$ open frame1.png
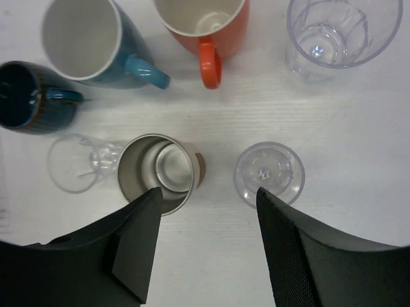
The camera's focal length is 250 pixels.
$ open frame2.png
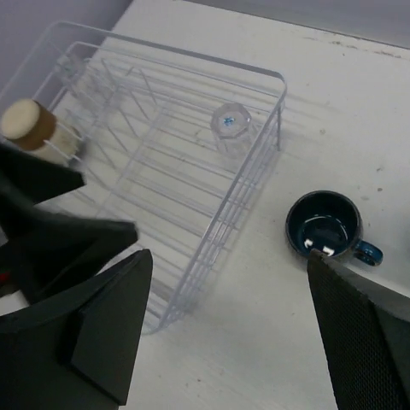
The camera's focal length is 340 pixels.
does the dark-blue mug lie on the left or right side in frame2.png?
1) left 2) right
2
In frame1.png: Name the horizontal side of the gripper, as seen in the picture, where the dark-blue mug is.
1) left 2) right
1
